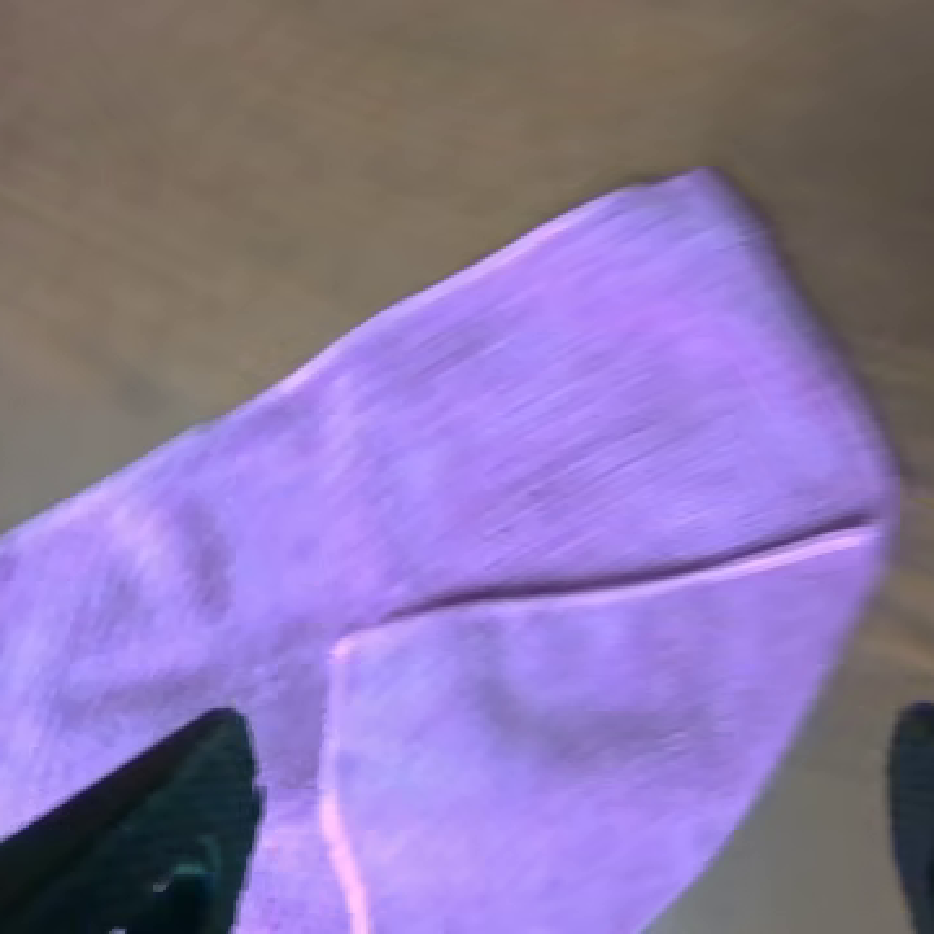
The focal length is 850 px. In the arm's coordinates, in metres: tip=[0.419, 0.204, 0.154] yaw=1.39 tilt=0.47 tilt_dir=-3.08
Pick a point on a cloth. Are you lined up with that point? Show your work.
Cloth: at (507, 556)
Spot straight below the gripper: (629, 594)
Gap right in the image ≈ -0.038 m
Gap up in the image ≈ 0.011 m
Image right, in the arm's axes = (cos(yaw), sin(yaw)) = (cos(1.39), sin(1.39)) = (0.180, 0.984)
Image up, in the arm's axes = (-sin(yaw), cos(yaw)) = (-0.984, 0.180)
Move = gap right * image right + gap up * image up = -0.038 * (0.180, 0.984) + 0.011 * (-0.984, 0.180) = (-0.018, -0.035) m
Target = tip + move = (0.419, 0.204) + (-0.018, -0.035) = (0.401, 0.169) m
Distance to move = sqrt((-0.018)^2 + (-0.035)^2) = 0.039 m
Lined up (within 0.02 m)? 0.039 >= 0.02, so no
